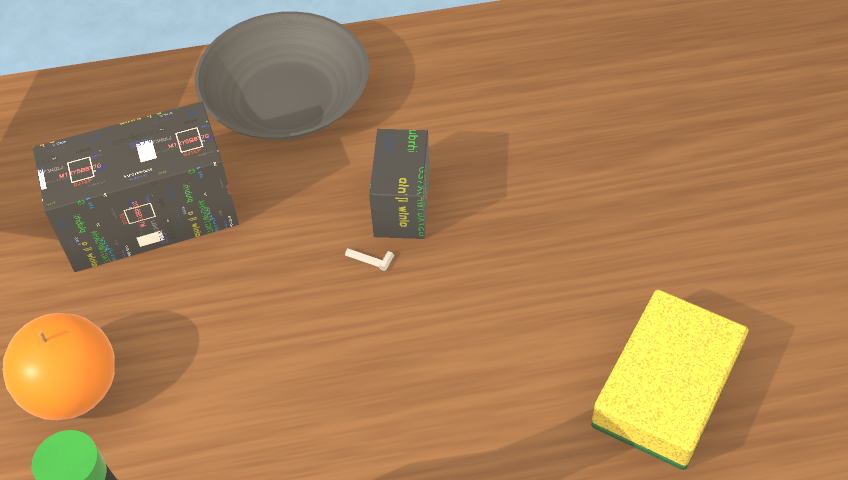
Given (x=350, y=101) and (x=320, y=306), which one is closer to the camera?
(x=320, y=306)

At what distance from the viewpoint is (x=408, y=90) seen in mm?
974

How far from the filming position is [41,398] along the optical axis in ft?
2.47

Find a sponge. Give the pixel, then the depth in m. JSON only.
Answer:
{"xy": [669, 379], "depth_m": 0.766}

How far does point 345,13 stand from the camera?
2.30 metres

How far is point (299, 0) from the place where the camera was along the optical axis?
2.33 m

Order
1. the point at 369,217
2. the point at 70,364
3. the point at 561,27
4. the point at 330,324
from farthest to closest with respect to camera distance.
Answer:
the point at 561,27 → the point at 369,217 → the point at 330,324 → the point at 70,364

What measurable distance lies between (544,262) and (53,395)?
0.36 meters

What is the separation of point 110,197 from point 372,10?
5.075ft

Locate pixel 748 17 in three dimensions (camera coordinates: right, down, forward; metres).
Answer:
(0.288, -0.198, 1.013)

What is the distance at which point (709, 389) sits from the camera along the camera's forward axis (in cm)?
76.1

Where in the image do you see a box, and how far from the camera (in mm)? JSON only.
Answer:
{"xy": [400, 183], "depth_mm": 844}

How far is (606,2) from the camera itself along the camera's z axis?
1.03m

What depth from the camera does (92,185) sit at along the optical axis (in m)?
0.82

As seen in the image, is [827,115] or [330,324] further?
[827,115]

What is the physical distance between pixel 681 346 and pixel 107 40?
176.0 cm

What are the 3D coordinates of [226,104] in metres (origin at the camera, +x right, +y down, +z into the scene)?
(-0.166, -0.114, 0.956)

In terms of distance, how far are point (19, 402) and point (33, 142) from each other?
0.897 feet

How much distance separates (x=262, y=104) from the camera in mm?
964
